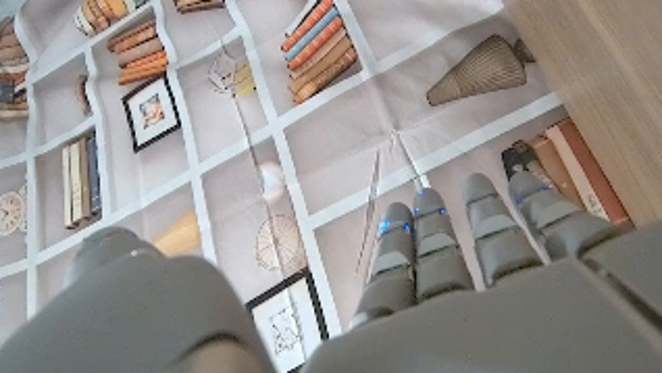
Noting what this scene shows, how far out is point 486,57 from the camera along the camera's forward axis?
56.8cm

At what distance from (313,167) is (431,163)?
16.1cm

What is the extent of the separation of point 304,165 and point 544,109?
311 millimetres

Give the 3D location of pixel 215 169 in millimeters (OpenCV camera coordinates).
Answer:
(-163, -22, 695)

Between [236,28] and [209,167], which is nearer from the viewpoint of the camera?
[209,167]

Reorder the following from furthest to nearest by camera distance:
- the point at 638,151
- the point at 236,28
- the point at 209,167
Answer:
the point at 236,28 → the point at 209,167 → the point at 638,151

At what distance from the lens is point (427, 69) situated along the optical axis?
0.599 metres

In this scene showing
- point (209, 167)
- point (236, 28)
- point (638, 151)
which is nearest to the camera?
point (638, 151)

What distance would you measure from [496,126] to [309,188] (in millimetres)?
250

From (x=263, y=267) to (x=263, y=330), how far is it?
72mm

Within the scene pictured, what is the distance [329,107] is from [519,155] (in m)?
0.261

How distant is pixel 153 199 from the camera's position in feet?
2.391

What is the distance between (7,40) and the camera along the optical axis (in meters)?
0.995

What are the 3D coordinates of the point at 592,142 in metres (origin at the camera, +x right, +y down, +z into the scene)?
(0.282, -0.043, 0.471)

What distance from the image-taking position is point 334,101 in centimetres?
64.4

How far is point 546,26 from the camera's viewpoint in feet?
1.519

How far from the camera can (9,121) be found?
3.103ft

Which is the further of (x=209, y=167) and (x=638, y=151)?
(x=209, y=167)

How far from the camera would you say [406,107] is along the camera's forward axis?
594mm

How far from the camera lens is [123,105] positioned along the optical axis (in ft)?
2.725

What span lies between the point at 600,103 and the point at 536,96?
125 mm

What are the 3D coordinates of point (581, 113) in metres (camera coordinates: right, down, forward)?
(0.269, -0.072, 0.469)
